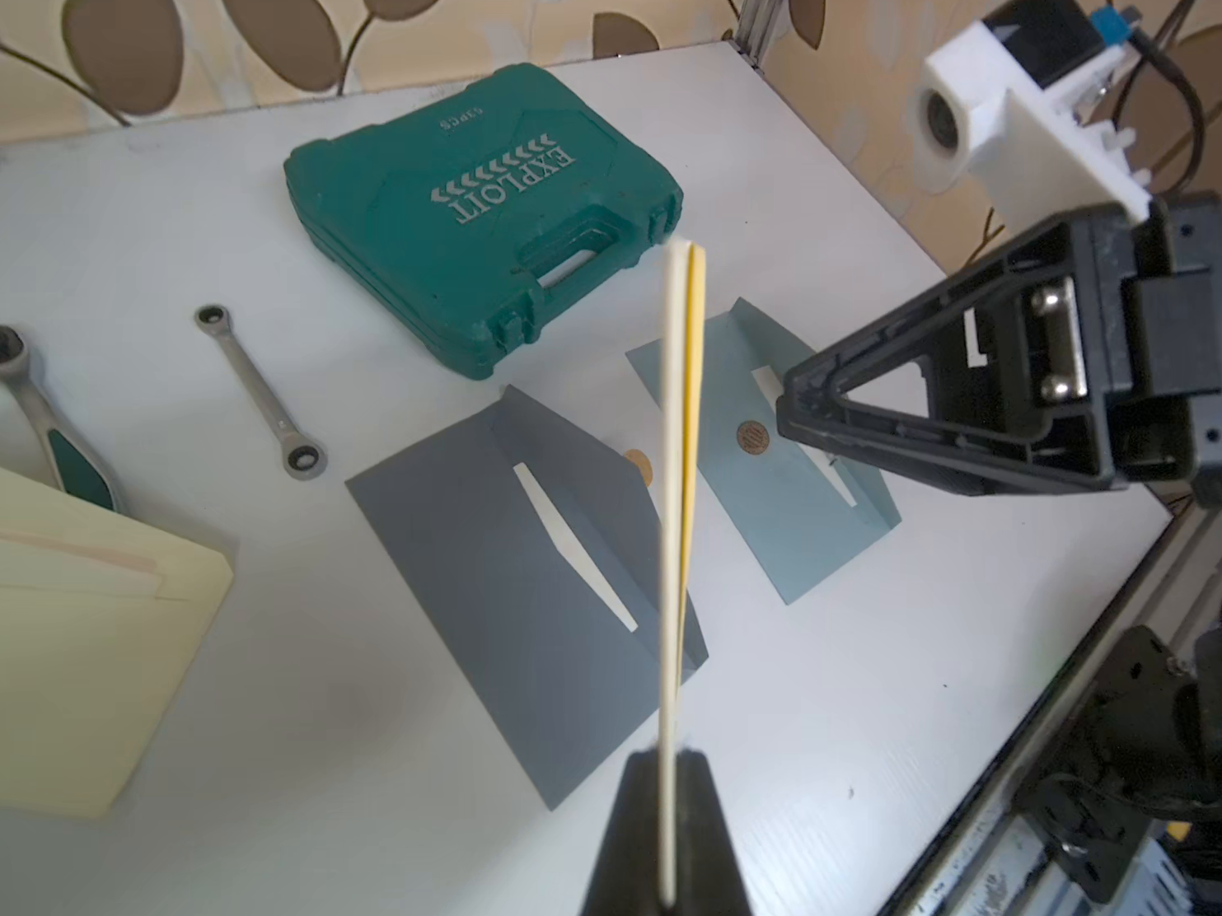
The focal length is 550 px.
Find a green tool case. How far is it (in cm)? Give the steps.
Pixel: (457, 200)
Endpoints: (417, 111), (568, 306)
Size in pixels = √((568 - 417)² + (306 - 111)²) = 247 px
Physical size ≈ 18.5 cm
Distance from the camera = focal length · physical size / size in pixels = 550 · 18.5 / 247 = 41.2 cm
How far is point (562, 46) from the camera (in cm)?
60.3
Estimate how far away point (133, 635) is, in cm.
28.2
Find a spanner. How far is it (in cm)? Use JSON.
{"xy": [303, 455], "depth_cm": 34.2}
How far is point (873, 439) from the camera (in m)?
0.161
